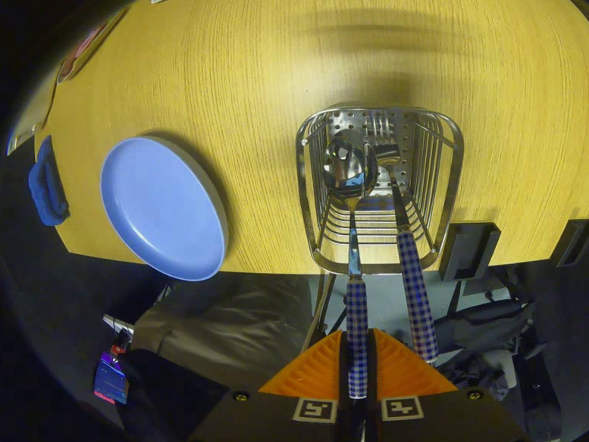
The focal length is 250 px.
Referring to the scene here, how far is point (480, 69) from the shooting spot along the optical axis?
123 millimetres

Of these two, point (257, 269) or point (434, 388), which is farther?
point (257, 269)

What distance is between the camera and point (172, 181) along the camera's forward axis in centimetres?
26.1

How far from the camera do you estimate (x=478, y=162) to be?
6.71 inches

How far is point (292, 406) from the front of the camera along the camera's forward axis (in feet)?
0.196

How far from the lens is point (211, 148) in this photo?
235 mm

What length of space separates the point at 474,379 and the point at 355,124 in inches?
35.90

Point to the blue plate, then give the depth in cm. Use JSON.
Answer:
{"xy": [164, 206], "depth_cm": 28.8}

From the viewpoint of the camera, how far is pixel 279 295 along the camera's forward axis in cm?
52.0

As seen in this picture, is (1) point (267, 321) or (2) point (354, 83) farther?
(1) point (267, 321)

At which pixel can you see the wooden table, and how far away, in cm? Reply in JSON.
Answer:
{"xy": [324, 51], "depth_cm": 15.7}

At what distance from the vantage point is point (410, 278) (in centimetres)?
11.7

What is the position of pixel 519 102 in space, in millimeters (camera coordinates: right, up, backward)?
(181, 128, -124)

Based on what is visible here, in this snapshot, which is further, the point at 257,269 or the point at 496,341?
the point at 496,341

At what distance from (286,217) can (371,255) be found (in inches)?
4.16

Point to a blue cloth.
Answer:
(47, 183)

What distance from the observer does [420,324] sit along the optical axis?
0.106 meters

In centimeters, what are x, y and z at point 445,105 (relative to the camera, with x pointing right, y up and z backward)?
(11.3, 11.3, -15.4)

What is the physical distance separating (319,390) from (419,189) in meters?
0.176

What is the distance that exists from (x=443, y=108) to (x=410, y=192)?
0.089 meters

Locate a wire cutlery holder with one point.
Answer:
(380, 187)
